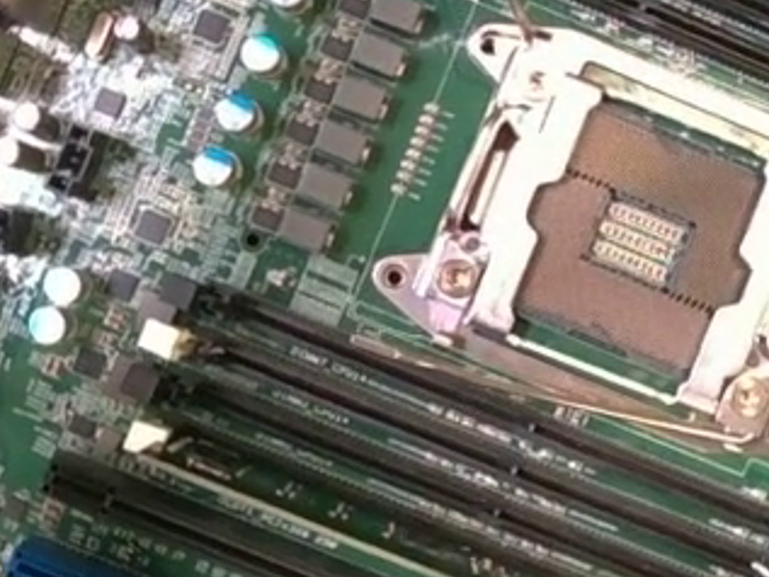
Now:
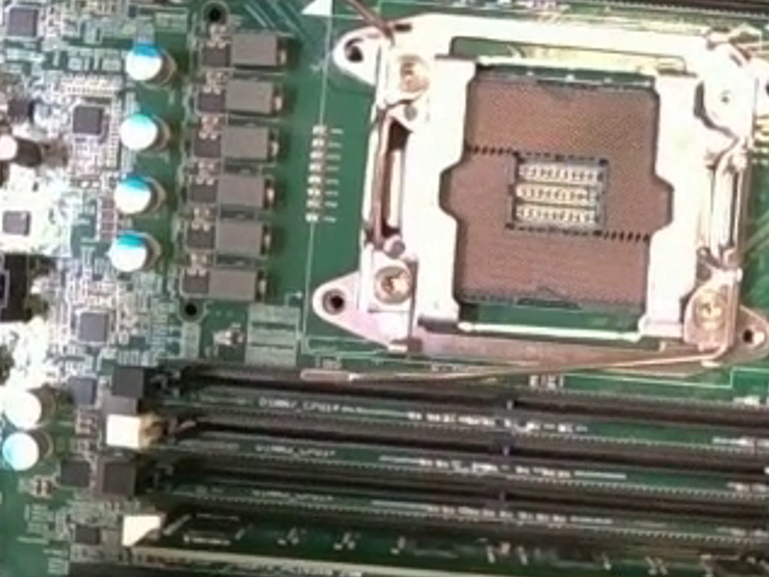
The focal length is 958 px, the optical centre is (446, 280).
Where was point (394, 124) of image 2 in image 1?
[505, 125]
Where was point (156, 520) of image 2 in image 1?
[162, 433]
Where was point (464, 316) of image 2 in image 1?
[515, 329]
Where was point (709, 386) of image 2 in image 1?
[722, 468]
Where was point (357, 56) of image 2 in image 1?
[490, 49]
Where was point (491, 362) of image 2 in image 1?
[525, 381]
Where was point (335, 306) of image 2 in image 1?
[393, 281]
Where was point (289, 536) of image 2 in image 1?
[286, 489]
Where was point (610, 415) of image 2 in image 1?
[622, 467]
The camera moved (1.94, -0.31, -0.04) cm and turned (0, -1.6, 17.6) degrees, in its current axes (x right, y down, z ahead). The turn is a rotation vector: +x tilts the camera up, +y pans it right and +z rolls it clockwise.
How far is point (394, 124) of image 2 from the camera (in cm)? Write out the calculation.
Same point in image 1: (505, 125)
Lens distortion: small
With the camera's turn undone = (505, 125) rotated by (0, 1.6, -17.6) degrees = (482, 110)
Shift in x = 482 - 394 = 88 px
Pixels from centre = 482 - 446 = 36 px
Depth = (focal length * move right - pixels from centre * move ahead) / shift = (958 * 1.94 - 36 * (-0.04)) / 88 = (1858.52 - (-1.44)) / 88 = 1859.96 / 88 = 21.1 cm
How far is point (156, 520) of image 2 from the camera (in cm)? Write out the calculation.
Same point in image 1: (162, 433)
Lens distortion: small
With the camera's turn undone = (162, 433) rotated by (0, 1.6, -17.6) degrees = (249, 506)
Shift in x = 249 - 156 = 93 px
Pixels from centre = 249 - 446 = -197 px
Depth = (focal length * move right - pixels from centre * move ahead) / shift = (958 * 1.94 - (-197) * (-0.04)) / 93 = (1858.52 - 7.88) / 93 = 1850.64 / 93 = 19.9 cm
